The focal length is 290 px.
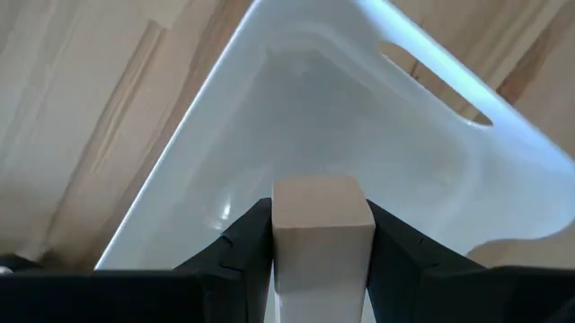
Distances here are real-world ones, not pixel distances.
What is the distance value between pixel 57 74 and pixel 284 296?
0.545 feet

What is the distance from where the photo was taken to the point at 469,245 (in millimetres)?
208

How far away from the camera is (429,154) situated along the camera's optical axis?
186 millimetres

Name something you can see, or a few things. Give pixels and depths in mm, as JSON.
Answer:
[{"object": "plain light wooden cube", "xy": [321, 223], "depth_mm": 81}]

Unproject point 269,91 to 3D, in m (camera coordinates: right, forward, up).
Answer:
(-0.012, 0.167, 0.042)

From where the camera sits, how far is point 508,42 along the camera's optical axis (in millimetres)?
172

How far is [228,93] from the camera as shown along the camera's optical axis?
6.53 inches

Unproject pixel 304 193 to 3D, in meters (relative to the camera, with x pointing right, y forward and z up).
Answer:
(0.005, 0.095, -0.009)

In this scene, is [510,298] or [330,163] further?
[330,163]

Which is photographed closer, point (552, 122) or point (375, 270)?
point (375, 270)

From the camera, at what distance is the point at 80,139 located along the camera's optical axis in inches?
6.52

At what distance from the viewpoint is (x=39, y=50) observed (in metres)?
0.152

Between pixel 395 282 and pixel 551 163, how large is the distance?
19.8cm

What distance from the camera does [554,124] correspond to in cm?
18.8

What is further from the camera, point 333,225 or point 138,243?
point 138,243

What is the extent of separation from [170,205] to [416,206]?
16.0cm

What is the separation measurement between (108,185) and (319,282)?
0.148 meters

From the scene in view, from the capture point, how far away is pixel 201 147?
0.566ft
